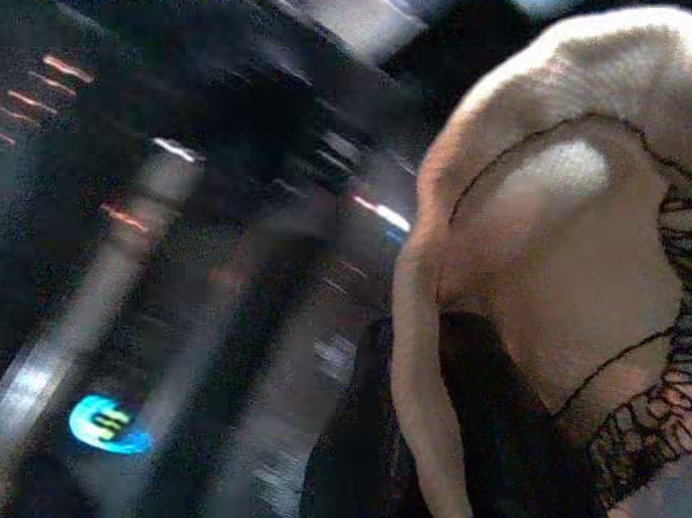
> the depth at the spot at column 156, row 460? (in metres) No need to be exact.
Close to 0.32m.
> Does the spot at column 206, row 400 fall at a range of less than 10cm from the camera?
No.
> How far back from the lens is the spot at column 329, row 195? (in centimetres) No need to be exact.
Close to 37cm.
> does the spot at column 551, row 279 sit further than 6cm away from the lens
Yes.
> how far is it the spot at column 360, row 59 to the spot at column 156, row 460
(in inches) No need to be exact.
About 11in apart.
